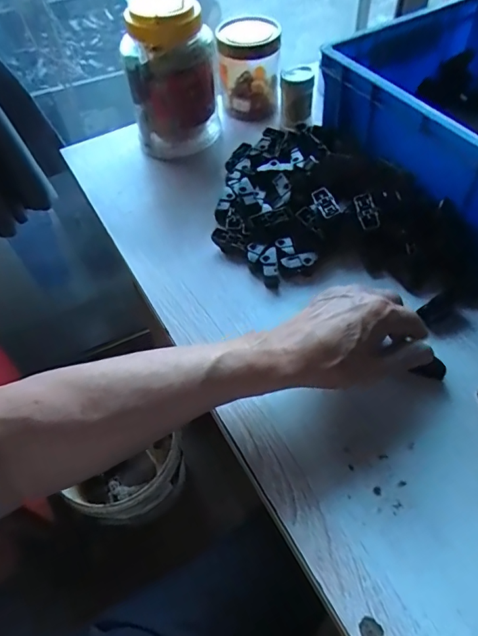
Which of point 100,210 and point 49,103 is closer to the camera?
point 100,210

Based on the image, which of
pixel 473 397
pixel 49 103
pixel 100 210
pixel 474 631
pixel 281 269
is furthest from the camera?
pixel 49 103

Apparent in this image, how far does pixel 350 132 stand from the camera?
1.727ft

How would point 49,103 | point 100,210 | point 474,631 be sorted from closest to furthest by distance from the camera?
point 474,631, point 100,210, point 49,103

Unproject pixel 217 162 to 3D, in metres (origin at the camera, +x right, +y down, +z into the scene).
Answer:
(-0.028, -0.206, 0.600)

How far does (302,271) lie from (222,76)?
0.346m

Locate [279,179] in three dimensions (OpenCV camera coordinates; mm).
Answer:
(47, -162, 528)

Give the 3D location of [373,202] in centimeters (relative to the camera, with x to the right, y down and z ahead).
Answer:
(14.0, -12.0, 47.1)

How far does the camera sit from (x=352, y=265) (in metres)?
0.474

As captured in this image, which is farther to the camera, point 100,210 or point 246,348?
point 100,210

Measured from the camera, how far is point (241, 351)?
1.140 feet

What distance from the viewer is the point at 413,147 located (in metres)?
0.468

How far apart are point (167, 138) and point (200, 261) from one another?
0.689 feet

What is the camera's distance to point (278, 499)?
1.154ft

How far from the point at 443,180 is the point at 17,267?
3.713 feet

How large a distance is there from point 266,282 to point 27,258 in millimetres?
959

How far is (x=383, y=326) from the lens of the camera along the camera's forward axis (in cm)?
35.6

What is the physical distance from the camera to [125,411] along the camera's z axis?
322mm

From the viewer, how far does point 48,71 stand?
1152 millimetres

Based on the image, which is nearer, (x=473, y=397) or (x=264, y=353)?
(x=264, y=353)

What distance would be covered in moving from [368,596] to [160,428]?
0.185 m

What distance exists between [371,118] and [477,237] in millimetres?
174

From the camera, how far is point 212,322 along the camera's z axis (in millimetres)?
465
